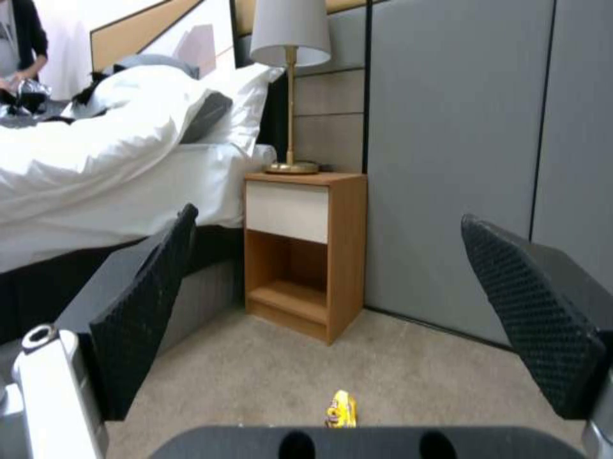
**Question:** For this image, is the point at (240, 278) less than 0.55 metres away from the camera? Reply YES or NO.
**Answer:** NO

**Question:** Guess how far the point at (387, 106) is from the lens. [m] Number only.
**Answer:** 1.138

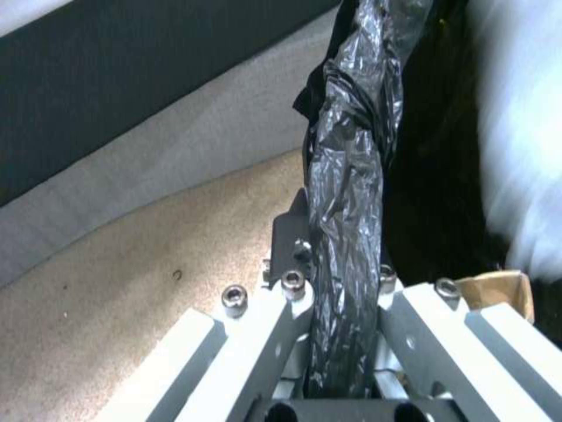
**Question:** For this image, is the point at (33, 70) less than 0.1 metres away from the camera? Reply YES or NO.
**Answer:** NO

**Question:** Guess how far the point at (41, 123) is from the lens. [m] Number only.
**Answer:** 0.304

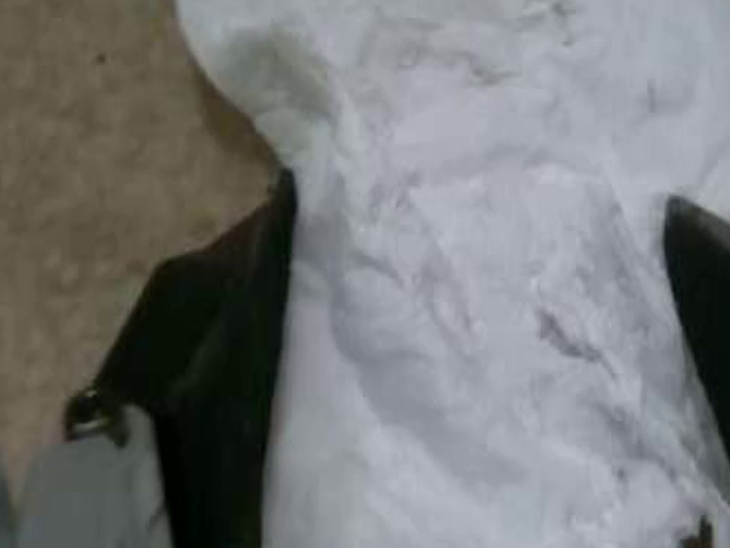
**Question:** For this image, is the point at (387, 442) less than 0.06 metres away from the camera? Reply YES or NO.
**Answer:** NO

**Question:** Guess how far the point at (471, 163) is from the lens. [m] Number only.
**Answer:** 0.129

